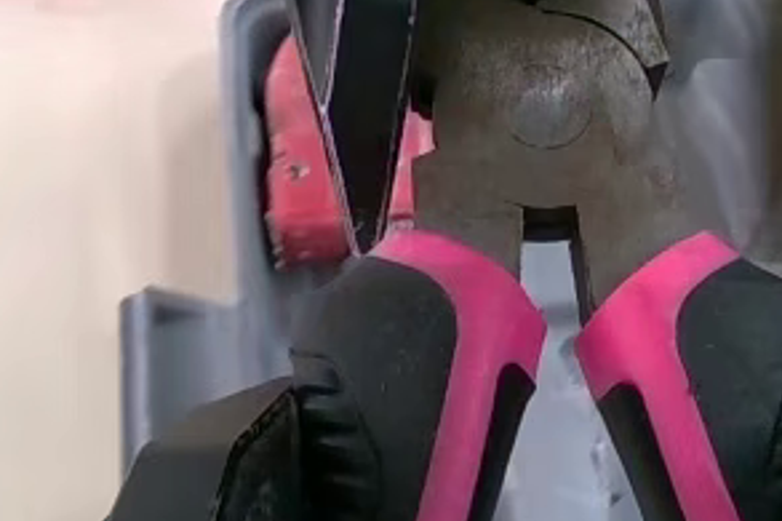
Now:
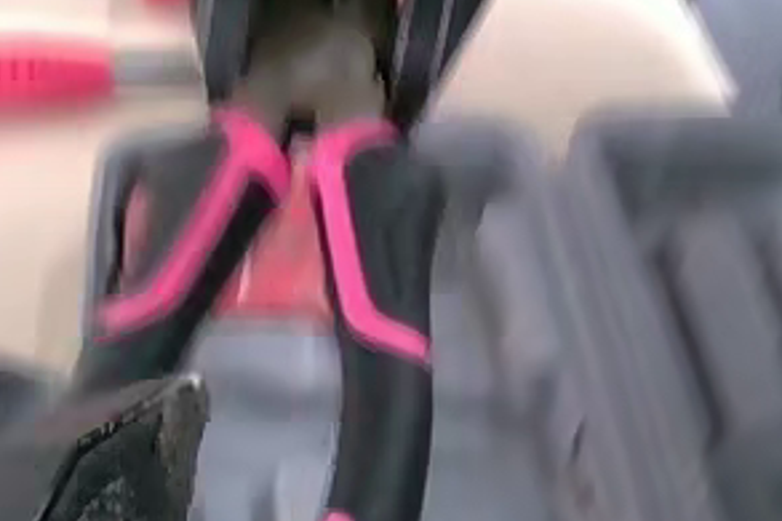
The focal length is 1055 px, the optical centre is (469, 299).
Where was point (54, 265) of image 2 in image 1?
[174, 147]
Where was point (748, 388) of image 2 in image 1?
out of view
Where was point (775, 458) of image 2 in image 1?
out of view
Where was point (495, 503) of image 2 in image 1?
hidden
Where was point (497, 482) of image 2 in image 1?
hidden
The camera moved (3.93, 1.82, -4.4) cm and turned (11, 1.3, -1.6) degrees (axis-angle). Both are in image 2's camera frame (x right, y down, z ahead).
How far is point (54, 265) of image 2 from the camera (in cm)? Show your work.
Match in image 1: (174, 147)
Lens distortion: small
With the camera's turn undone = (174, 147) rotated by (-11, -1.3, 1.6) degrees = (153, 342)
Parallax in x = 153 - 54 = 99 px
Pixels from centre = 153 - 469 = -316 px
Depth = (focal length * move right - pixels from centre * move ahead) / parallax = (1055 * 3.93 - (-316) * (-4.4)) / 99 = (4146.15 - 1390.4) / 99 = 2755.75 / 99 = 27.8 cm
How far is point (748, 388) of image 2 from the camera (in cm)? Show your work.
Match in image 1: out of view, so can't triangulate
Depth: about 24.4 cm
